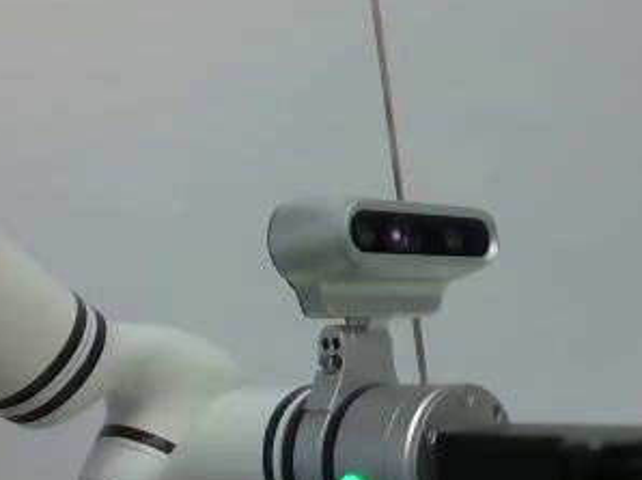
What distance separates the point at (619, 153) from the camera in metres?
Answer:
In camera coordinates, the point at (619, 153) has a depth of 0.852 m.
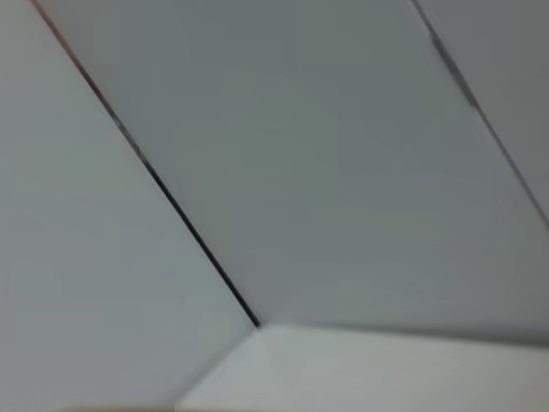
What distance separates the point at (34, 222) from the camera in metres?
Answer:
In camera coordinates, the point at (34, 222) has a depth of 0.880 m.
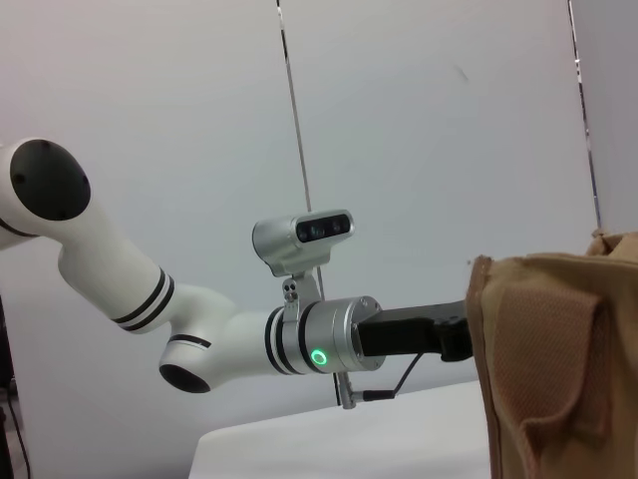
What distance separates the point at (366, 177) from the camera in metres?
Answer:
In camera coordinates, the point at (366, 177) has a depth of 0.857 m.
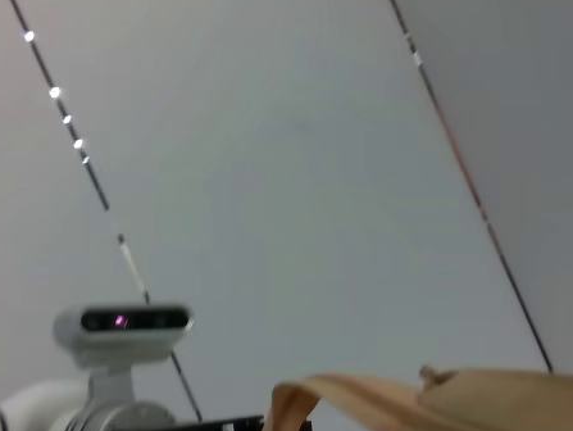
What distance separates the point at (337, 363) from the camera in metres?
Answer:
In camera coordinates, the point at (337, 363) has a depth of 0.913 m.
